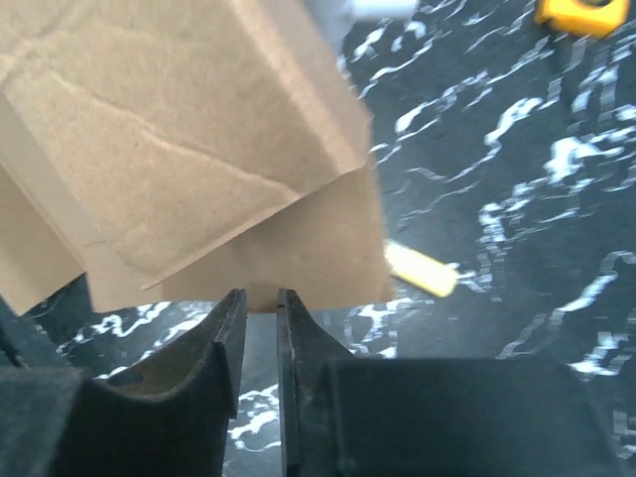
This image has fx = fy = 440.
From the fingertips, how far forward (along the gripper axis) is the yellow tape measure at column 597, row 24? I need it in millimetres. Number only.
264

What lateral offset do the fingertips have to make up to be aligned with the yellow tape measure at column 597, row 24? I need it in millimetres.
258 right

